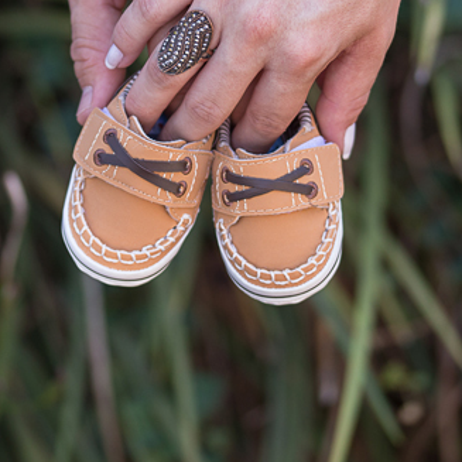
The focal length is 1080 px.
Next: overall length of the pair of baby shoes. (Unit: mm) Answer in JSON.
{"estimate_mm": 117}
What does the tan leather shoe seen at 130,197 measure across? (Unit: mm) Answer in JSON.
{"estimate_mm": 55}
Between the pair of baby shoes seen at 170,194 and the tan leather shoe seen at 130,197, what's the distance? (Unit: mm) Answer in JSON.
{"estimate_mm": 17}
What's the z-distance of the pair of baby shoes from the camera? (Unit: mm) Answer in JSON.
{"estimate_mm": 454}
